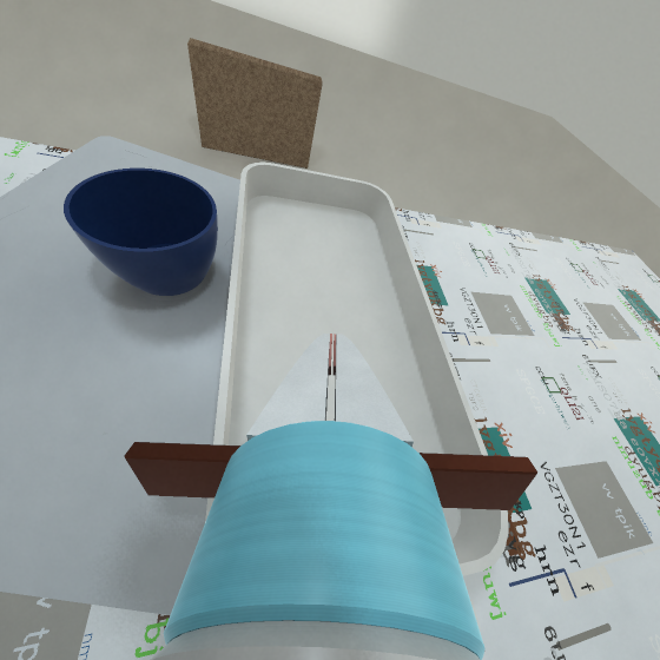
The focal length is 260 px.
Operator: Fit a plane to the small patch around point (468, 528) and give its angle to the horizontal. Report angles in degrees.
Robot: 90
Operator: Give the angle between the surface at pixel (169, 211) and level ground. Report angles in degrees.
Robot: 77
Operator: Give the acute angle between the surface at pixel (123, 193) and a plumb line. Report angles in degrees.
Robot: 6
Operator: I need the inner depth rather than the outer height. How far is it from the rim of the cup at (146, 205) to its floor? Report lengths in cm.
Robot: 6.3
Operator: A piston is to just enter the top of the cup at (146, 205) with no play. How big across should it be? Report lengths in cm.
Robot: 8.9
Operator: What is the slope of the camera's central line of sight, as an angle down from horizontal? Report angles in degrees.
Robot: 55
